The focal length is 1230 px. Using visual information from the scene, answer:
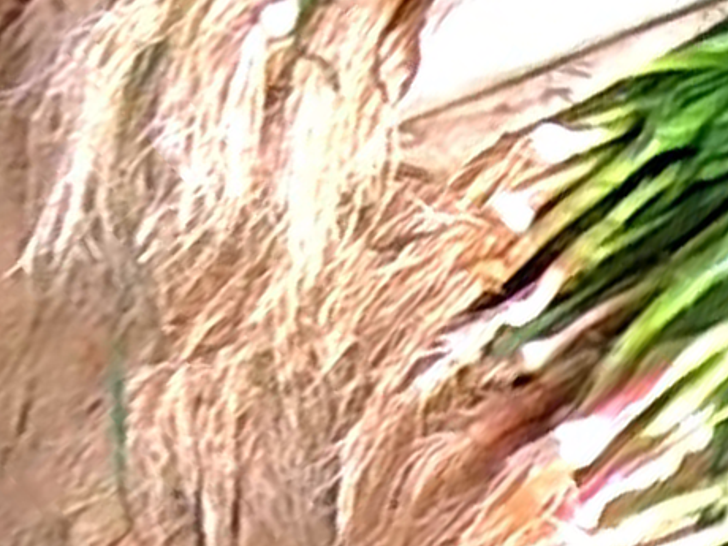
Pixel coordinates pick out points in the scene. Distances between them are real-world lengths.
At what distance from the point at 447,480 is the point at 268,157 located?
0.17 meters

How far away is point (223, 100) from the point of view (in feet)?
1.78

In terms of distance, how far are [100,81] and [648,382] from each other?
0.28 m

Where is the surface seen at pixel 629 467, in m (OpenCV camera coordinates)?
(0.095, 0.069, 0.452)

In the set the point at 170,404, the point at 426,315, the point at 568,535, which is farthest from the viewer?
the point at 170,404

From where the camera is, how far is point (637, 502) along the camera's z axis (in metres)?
0.45

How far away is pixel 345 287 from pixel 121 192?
12.2cm

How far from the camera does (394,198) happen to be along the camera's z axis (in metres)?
0.55

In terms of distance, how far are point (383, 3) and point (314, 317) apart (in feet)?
0.47

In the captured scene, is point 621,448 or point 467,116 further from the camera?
point 467,116

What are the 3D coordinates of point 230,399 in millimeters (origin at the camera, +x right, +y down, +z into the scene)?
(-60, 56, 561)

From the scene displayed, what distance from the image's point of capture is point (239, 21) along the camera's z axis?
1.795 ft

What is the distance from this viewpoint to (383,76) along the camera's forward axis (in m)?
0.54

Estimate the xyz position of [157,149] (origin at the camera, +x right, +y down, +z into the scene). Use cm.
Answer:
(-9.4, -5.6, 55.6)

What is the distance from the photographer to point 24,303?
2.399 feet

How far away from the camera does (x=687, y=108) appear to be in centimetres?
57.5

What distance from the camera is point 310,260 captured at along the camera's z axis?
54.5cm

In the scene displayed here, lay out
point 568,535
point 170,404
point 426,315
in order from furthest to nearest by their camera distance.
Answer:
point 170,404 > point 426,315 > point 568,535

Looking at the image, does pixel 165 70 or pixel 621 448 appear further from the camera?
pixel 165 70

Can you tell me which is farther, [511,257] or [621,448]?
[511,257]

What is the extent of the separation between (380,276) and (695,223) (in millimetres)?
141

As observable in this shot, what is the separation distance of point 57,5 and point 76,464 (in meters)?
0.26

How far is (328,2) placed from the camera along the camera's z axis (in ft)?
1.78
